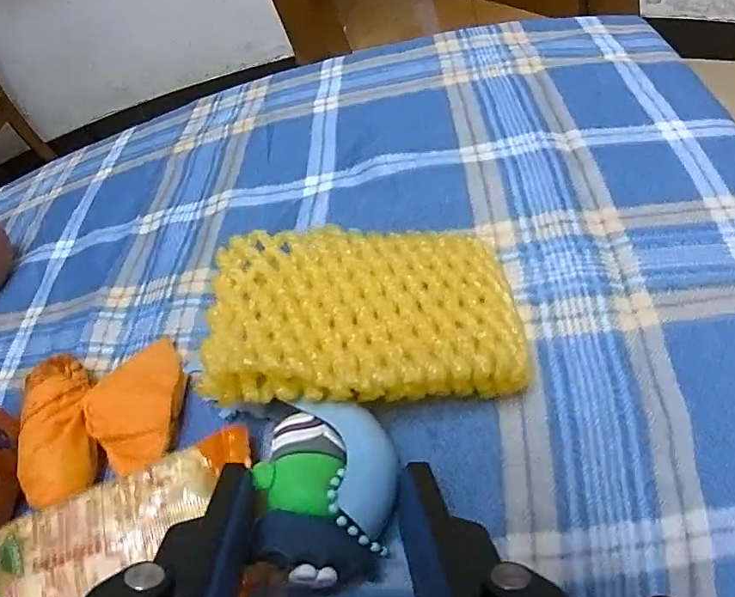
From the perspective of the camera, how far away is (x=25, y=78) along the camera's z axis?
1.453 metres

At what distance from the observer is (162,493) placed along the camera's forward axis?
12.5cm

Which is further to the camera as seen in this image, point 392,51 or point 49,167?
point 49,167

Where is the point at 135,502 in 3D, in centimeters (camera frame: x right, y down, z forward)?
(-6.2, 5.4, 12.3)

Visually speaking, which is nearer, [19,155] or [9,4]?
[9,4]

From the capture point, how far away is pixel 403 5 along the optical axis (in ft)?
6.145

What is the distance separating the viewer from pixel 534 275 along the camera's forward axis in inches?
6.25

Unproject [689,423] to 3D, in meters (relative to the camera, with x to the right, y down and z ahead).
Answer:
(0.084, 0.030, 0.116)

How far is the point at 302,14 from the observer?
1.319 meters

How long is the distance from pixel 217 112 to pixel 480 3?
1798 millimetres

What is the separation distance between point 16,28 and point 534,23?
1.771 meters

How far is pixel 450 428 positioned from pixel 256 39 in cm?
152.7

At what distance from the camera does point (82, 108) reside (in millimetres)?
1581

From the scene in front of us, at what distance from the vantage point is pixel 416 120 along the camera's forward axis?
0.230 m

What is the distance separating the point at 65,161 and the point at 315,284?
12.26 inches

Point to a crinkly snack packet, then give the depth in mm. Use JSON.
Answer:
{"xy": [99, 521], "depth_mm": 120}

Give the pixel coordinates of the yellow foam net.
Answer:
[365, 315]

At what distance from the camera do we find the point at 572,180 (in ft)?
0.590

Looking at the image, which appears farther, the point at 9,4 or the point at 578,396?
the point at 9,4
